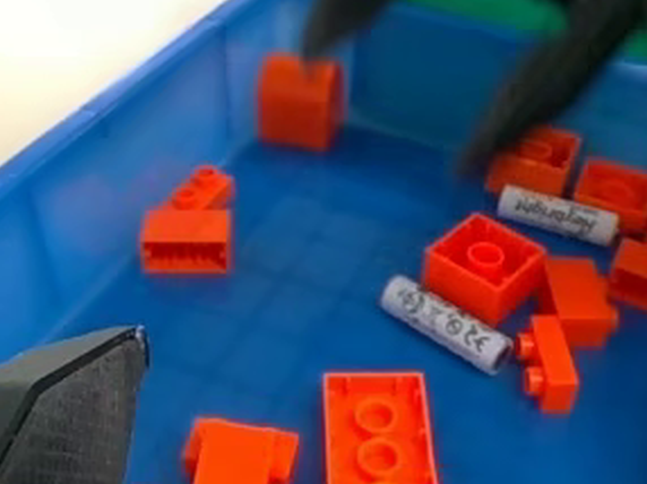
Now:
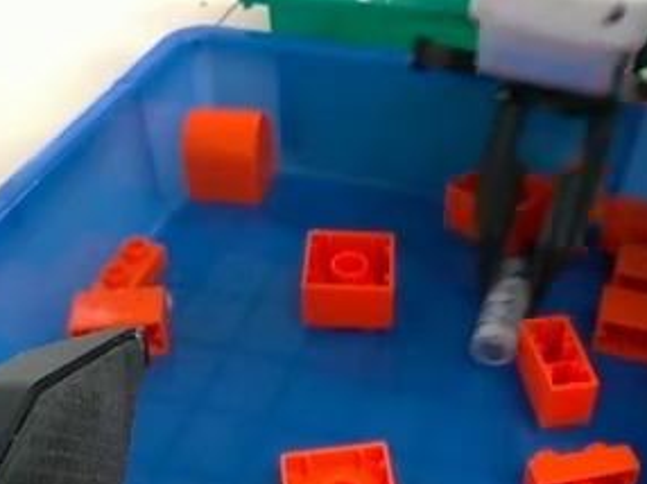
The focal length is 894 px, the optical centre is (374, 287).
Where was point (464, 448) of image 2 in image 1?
[497, 390]
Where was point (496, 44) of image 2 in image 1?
moved
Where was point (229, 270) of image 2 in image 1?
[291, 206]
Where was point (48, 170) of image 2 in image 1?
[137, 88]
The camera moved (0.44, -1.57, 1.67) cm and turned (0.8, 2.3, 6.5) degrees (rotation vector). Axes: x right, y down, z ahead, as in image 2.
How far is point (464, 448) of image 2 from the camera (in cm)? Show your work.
Same point in image 1: (497, 390)
Lens distortion: small
Corrected for the turn = (497, 390) rotated by (-0.8, -2.3, -6.5) degrees = (472, 390)
Parallax in y = 390 - 448 = -58 px
Pixels from centre = 390 - 287 = 103 px
Depth = (focal length · move down - pixels from centre · move ahead) / parallax = (894 · (-1.57) - 103 · 1.67) / (-58) = (-1403.58 - 172.01) / (-58) = -1575.59 / (-58) = 27.2 cm
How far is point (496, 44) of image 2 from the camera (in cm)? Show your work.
Same point in image 1: it moved, so can't triangulate
Depth by eye ≈ 26.1 cm
